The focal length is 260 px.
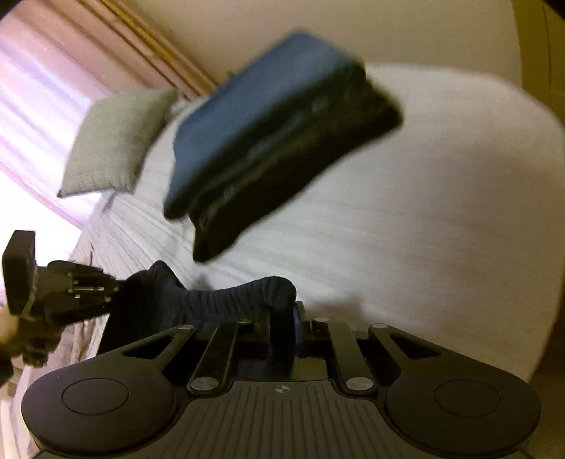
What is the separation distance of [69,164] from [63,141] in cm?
75.5

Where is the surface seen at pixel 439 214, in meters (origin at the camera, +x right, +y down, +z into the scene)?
(0.134, -0.029, 0.190)

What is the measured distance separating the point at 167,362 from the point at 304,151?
278 mm

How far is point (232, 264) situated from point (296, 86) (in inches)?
8.56

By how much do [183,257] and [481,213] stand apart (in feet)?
1.227

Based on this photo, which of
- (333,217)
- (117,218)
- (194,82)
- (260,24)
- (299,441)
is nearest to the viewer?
(299,441)

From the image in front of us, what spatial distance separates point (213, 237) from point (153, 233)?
0.209 metres

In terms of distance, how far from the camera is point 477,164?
0.599 feet

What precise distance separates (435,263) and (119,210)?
2.421ft

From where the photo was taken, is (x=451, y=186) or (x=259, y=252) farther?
(x=259, y=252)

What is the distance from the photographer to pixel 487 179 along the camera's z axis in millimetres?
172

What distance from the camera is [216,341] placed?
0.080 m

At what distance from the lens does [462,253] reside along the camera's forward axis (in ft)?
0.540

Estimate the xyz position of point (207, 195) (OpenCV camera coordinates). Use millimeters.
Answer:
(-89, -66, 320)

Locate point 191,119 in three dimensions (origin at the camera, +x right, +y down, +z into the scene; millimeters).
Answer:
(-142, -211, 379)

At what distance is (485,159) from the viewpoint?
0.179m

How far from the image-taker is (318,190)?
28.0cm

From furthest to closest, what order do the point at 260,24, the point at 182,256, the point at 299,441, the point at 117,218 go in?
1. the point at 260,24
2. the point at 117,218
3. the point at 182,256
4. the point at 299,441

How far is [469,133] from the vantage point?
19.8cm

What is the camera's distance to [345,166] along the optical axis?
0.274 metres

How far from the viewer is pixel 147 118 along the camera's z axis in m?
0.641

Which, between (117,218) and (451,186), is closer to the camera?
(451,186)

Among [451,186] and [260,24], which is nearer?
[451,186]
